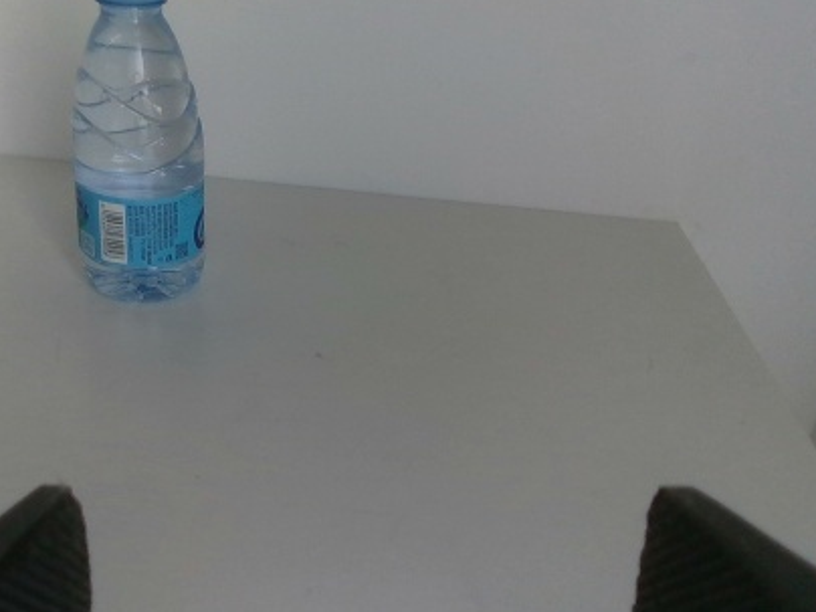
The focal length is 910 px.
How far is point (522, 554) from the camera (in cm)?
34.7
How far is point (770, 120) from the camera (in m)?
0.609
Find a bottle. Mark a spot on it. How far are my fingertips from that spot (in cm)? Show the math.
Where the fingertips would meet: at (364, 553), depth ~ 11.9 cm
Bottle: at (140, 134), depth ~ 45.2 cm
Ahead = object depth - fingertip depth = 45.2 - 11.9 = 33.3 cm
Right of the fingertips ~ -9.0 cm
Down from the fingertips ~ -11.8 cm
Straight-line distance = sqrt(ahead**2 + right**2 + down**2) = sqrt(33.3**2 + (-9.0)**2 + (-11.8)**2) = 36.5 cm
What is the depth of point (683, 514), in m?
0.105
